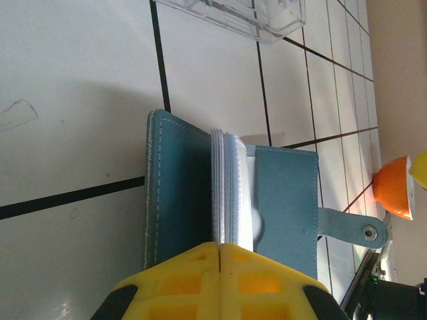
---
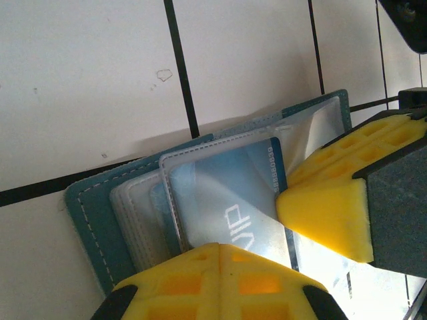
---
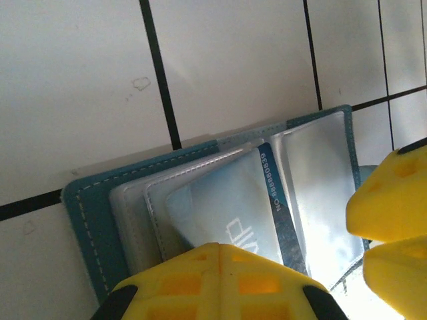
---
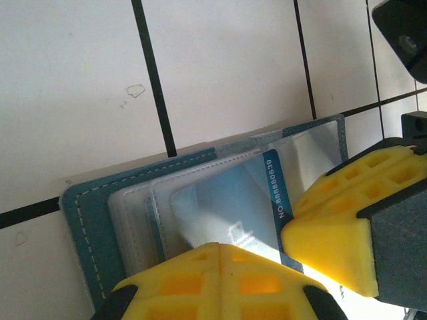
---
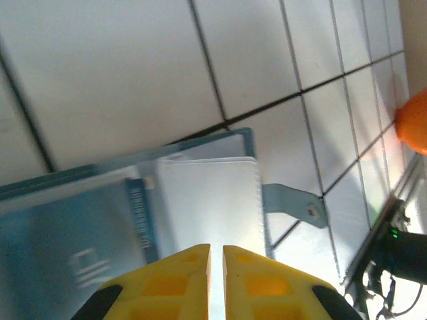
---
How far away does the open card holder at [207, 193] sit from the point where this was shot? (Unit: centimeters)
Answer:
Approximately 14.0 centimeters.
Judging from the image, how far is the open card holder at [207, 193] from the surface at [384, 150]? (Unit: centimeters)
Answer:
Looks like 35.5 centimeters.
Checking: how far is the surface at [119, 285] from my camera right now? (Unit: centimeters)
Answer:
The camera is 6.4 centimeters from the surface at [119, 285].
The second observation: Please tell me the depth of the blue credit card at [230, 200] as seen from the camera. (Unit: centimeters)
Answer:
Depth: 10.1 centimeters.
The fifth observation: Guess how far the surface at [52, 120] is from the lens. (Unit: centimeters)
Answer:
Close to 10.3 centimeters.
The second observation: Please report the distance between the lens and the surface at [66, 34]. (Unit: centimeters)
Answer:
Roughly 7.9 centimeters from the viewpoint.
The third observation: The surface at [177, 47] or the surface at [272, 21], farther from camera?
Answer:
The surface at [272, 21], by depth.
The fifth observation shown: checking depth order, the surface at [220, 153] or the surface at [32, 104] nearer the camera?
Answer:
The surface at [32, 104], by the look of it.
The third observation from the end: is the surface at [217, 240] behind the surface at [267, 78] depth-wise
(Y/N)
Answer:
N
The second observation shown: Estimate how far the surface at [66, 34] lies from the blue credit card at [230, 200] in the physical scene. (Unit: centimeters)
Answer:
My estimate is 7.7 centimeters.
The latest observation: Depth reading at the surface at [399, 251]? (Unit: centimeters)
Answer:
Roughly 32.9 centimeters.
